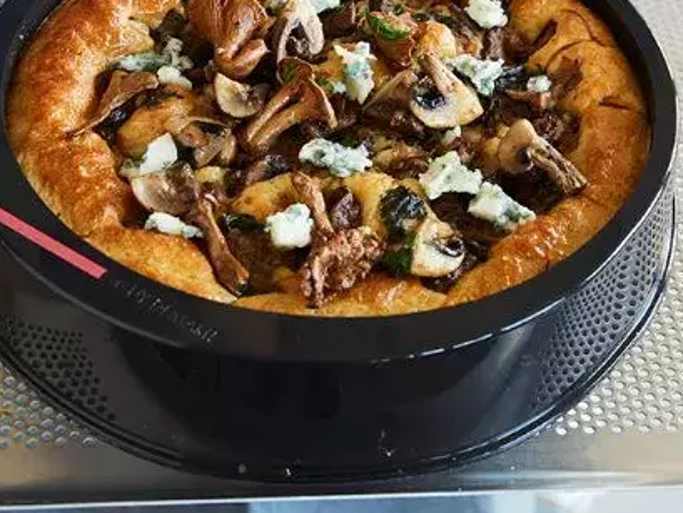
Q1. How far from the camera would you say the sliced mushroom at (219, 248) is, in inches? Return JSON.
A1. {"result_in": 29.5}

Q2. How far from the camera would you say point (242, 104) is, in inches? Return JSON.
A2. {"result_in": 32.0}

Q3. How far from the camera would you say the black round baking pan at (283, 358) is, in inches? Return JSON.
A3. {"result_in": 27.3}

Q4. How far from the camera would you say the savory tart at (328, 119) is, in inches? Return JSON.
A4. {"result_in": 31.6}

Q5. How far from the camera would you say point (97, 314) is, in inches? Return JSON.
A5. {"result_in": 28.2}

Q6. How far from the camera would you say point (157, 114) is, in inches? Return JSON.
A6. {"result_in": 31.8}

